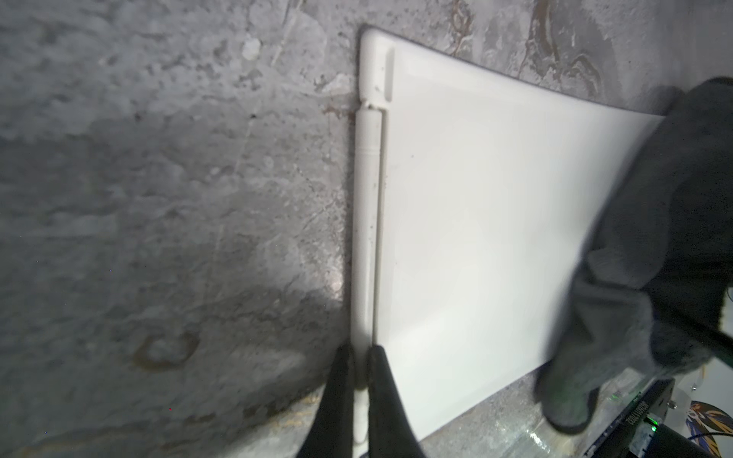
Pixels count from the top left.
viewer distance to the spot at pixel (306, 168) = 6.9 centimetres
estimated 3D distance, the white stylus at pixel (366, 218) to the spot at pixel (202, 182) = 4.2 centimetres
depth to the white stylus at pixel (366, 218) = 7.6 centimetres
the spot at pixel (362, 290) camera depth = 8.0 centimetres
Euclidean distance the spot at pixel (362, 290) to the spot at pixel (490, 251) = 6.3 centimetres
farther item, the spot at pixel (490, 251) vs the spot at pixel (202, 182) = The spot at pixel (490, 251)
camera range to the spot at pixel (99, 143) = 5.2 centimetres
distance camera to the spot at pixel (564, 152) = 11.9 centimetres
